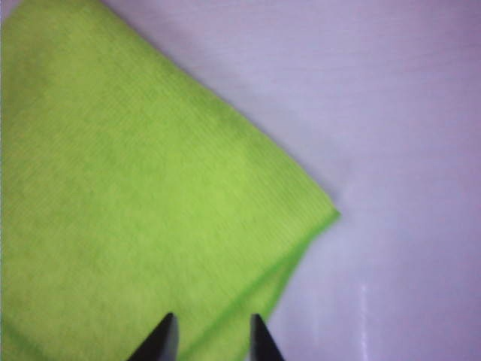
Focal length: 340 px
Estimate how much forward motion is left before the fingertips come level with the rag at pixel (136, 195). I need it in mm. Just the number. 66
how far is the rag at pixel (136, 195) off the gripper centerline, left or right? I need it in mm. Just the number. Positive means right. -41
